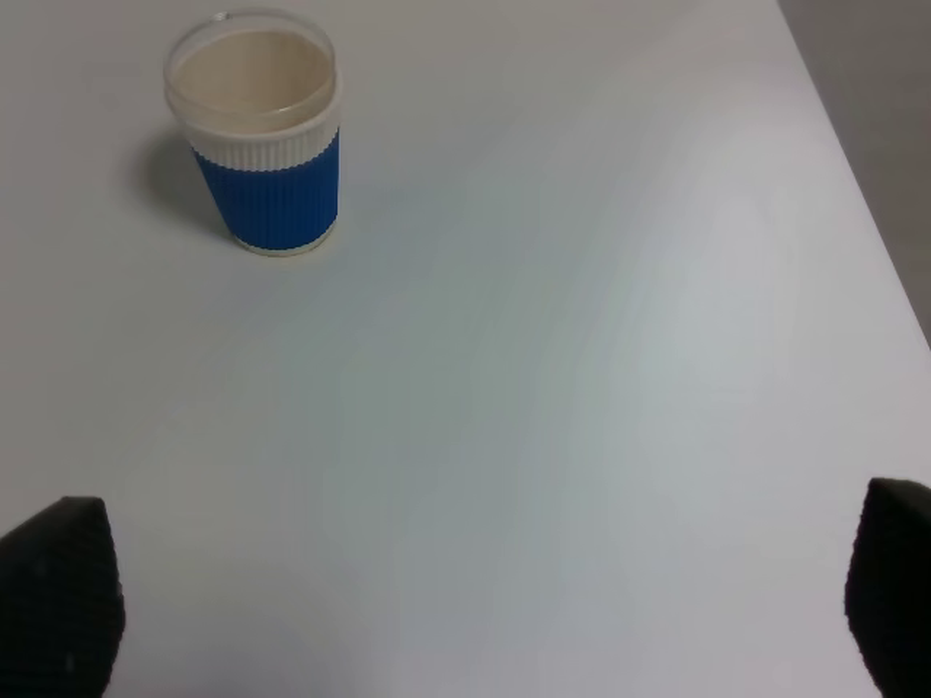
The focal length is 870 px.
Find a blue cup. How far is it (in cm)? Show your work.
Location: (264, 153)
Endpoints: (182, 130), (339, 130)
Size in pixels = 339 - 182 = 157 px
Actual size ≈ 7.0 cm
Distance from the camera = focal length · actual size / size in pixels = 870 · 7.0 / 157 = 38.8 cm
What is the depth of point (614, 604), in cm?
36.6
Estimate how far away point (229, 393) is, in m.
0.42
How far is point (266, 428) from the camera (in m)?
0.41
